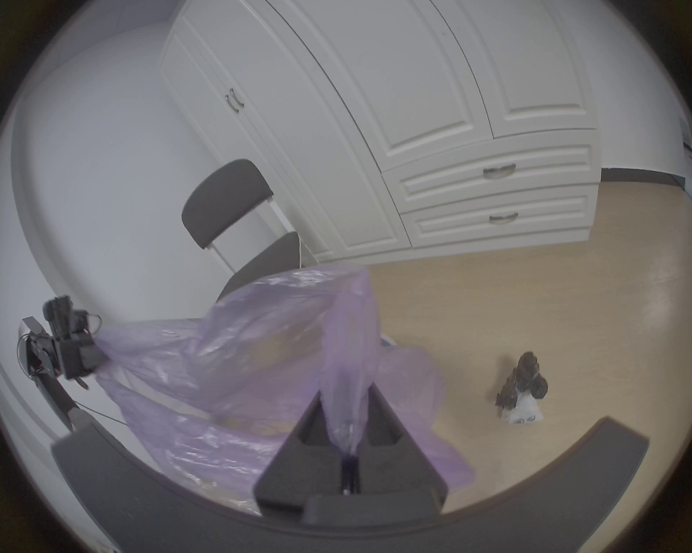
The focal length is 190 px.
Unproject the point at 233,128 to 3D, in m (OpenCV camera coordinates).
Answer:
(-0.534, -0.705, 0.653)

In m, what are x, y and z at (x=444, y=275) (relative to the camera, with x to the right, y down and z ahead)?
(0.413, -0.006, 0.730)

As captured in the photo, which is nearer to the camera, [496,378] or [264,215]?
[496,378]

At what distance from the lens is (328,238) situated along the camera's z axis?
100.5 centimetres

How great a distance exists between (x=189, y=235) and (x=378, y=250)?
3.594 ft

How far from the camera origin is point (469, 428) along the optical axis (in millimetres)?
334

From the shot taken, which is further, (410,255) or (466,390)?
(410,255)

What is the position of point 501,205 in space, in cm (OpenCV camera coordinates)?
(54.7, -25.2, 51.9)

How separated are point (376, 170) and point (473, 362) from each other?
713mm

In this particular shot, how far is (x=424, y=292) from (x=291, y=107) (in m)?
0.889

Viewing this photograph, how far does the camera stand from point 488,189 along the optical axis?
0.500 m

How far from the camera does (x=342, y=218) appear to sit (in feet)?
2.841

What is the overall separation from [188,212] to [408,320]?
962mm

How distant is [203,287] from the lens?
95.3 centimetres

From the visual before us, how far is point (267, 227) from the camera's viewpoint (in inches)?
52.06

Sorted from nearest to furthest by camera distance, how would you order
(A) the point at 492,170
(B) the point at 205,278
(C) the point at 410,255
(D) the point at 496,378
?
1. (D) the point at 496,378
2. (A) the point at 492,170
3. (C) the point at 410,255
4. (B) the point at 205,278

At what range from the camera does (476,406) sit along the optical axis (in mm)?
363

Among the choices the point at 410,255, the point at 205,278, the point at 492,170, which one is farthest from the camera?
the point at 205,278

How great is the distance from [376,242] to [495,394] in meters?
0.764

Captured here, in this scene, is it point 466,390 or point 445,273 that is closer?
point 466,390

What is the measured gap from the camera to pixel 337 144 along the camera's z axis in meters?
0.602

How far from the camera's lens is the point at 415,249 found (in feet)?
2.782

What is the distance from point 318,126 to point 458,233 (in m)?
0.681
